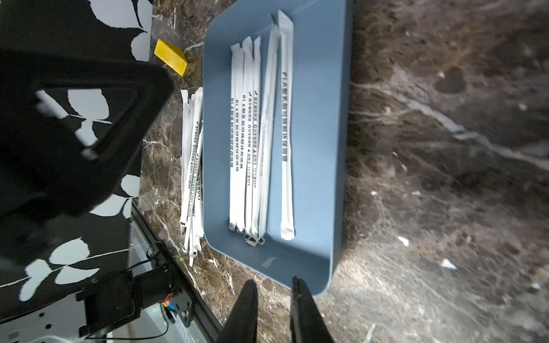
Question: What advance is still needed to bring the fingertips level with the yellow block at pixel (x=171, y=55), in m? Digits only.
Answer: 0.346

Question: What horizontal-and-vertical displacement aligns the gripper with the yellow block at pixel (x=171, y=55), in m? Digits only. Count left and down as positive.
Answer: 0.189, -0.115

